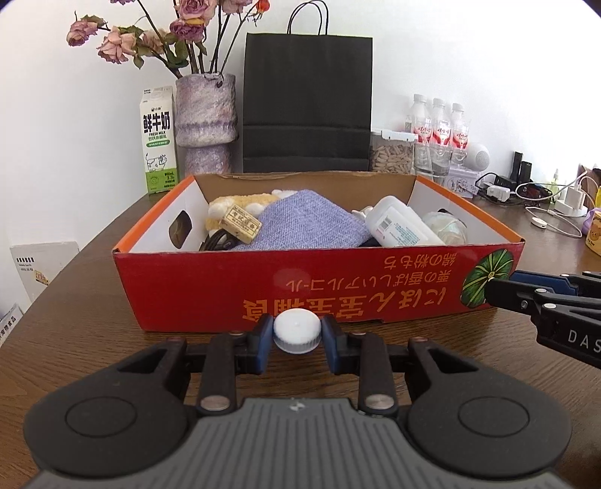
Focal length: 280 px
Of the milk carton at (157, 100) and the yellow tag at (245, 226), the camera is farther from the milk carton.
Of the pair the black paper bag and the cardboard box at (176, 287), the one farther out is the black paper bag.
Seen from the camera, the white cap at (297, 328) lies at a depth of 12.9 cm.
